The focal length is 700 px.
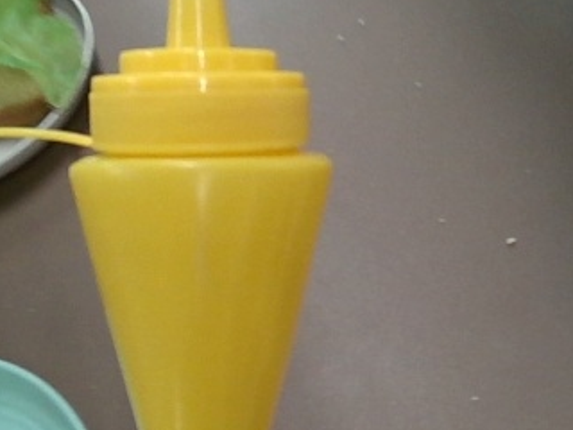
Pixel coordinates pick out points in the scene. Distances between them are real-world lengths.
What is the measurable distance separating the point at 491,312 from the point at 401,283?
1.75 inches

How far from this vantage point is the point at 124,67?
11.2 centimetres

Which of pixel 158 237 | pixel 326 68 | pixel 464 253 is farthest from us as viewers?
pixel 326 68

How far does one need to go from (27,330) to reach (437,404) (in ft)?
0.694

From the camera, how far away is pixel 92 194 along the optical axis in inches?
4.23

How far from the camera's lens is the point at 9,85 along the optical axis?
43.0 centimetres

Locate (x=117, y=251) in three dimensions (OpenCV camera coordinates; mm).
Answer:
(-26, 6, 107)

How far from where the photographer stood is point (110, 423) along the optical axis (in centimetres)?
32.0

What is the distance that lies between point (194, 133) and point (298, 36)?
36.8cm

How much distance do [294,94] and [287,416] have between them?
0.228 meters

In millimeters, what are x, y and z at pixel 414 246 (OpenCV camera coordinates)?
(65, 16, 353)

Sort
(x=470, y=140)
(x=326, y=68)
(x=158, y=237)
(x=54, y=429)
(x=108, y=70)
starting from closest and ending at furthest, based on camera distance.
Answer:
(x=158, y=237), (x=54, y=429), (x=470, y=140), (x=326, y=68), (x=108, y=70)

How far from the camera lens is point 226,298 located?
0.346 ft

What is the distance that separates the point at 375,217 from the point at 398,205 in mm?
14

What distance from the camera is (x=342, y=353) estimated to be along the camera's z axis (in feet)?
1.063

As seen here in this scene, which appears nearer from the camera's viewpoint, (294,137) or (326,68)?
(294,137)

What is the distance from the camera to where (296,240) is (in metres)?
0.110

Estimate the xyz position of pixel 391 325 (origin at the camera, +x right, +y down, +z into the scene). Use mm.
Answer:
(50, 53, 329)

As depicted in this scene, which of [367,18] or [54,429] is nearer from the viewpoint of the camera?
[54,429]

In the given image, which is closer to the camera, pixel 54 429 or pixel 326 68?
pixel 54 429

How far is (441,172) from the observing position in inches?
14.83

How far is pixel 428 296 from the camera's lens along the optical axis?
335mm

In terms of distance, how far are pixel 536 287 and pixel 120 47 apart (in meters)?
0.311
